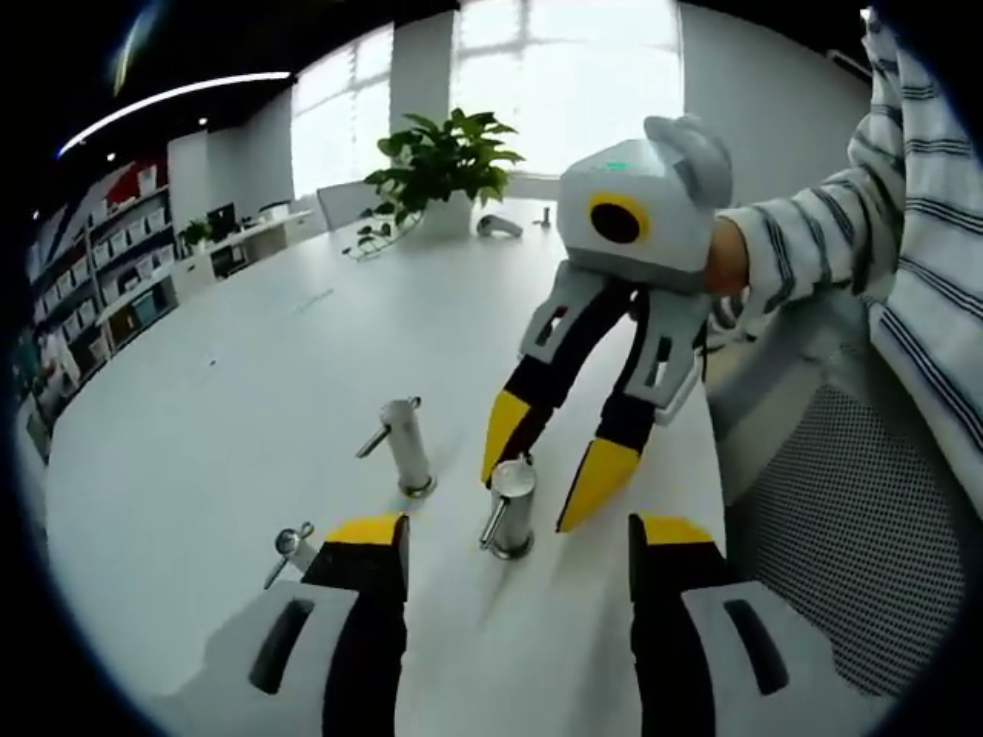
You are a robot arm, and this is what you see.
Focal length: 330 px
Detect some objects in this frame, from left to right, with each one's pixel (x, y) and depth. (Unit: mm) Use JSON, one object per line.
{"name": "silver metal cylinder", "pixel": [292, 547], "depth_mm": 96}
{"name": "silver metal cylinder", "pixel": [404, 439], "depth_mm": 167}
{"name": "green potted plant", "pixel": [435, 174], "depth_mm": 699}
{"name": "silver metal cylinder", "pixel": [507, 533], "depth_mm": 150}

